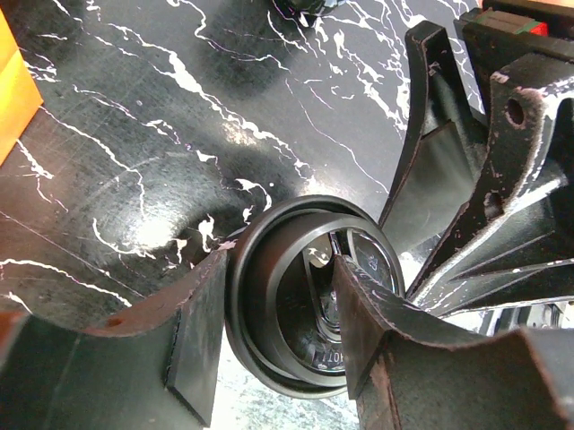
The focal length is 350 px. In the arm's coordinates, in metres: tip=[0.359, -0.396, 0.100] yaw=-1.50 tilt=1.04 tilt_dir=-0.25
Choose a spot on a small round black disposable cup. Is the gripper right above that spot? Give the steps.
Small round black disposable cup: at (256, 314)
Going straight down, the gripper lands at: (283, 263)
Error right in the image ≈ -0.016 m
Error up in the image ≈ -0.019 m
Image right, in the arm's axes = (cos(yaw), sin(yaw)) = (cos(-1.50), sin(-1.50)) = (0.071, -0.997)
Image up, in the arm's axes = (-sin(yaw), cos(yaw)) = (0.997, 0.071)
Move = error right × image right + error up × image up = -0.016 × (0.071, -0.997) + (-0.019) × (0.997, 0.071) = (-0.020, 0.015) m
Goal = tip + move = (0.359, -0.396) + (-0.020, 0.015) = (0.339, -0.381) m
Length of the move = √((-0.020)² + 0.015²) = 0.025 m
Lined up (within 0.02 m)? 0.025 ≥ 0.02, so no
